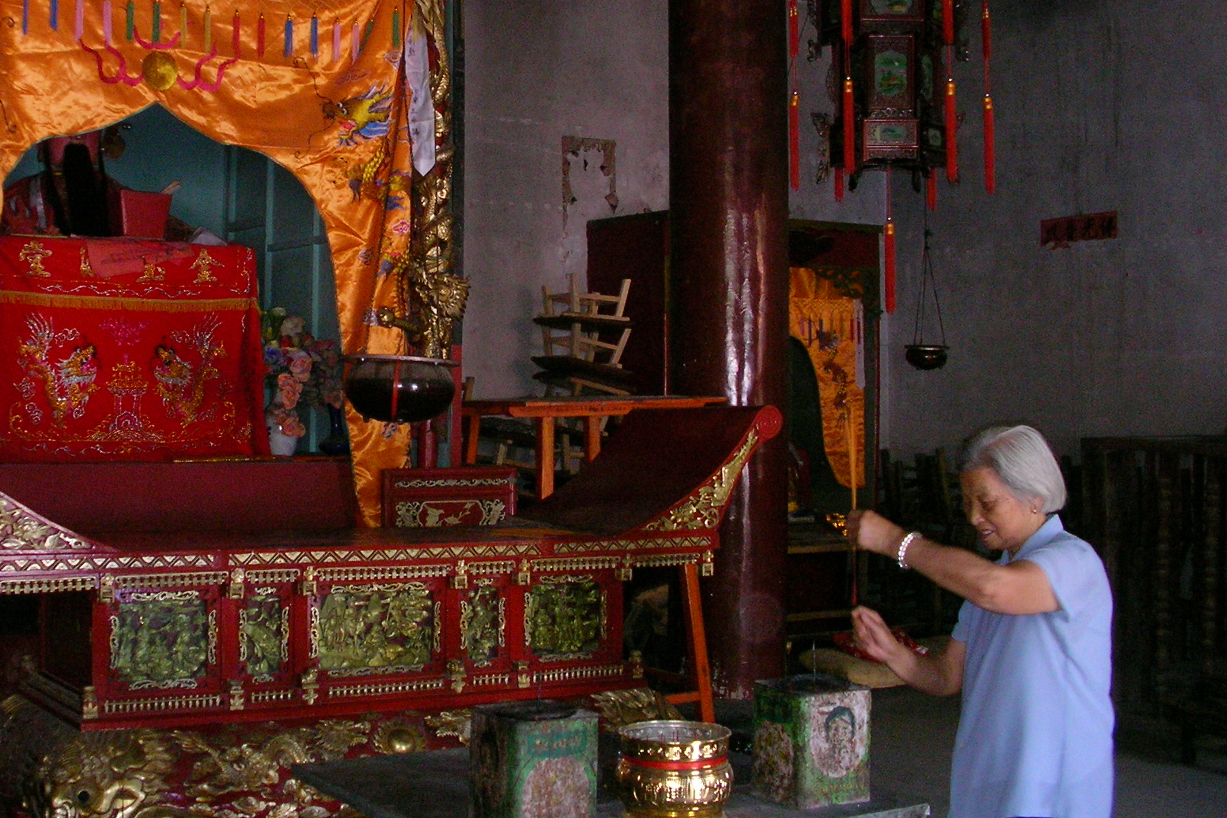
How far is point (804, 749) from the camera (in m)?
3.224
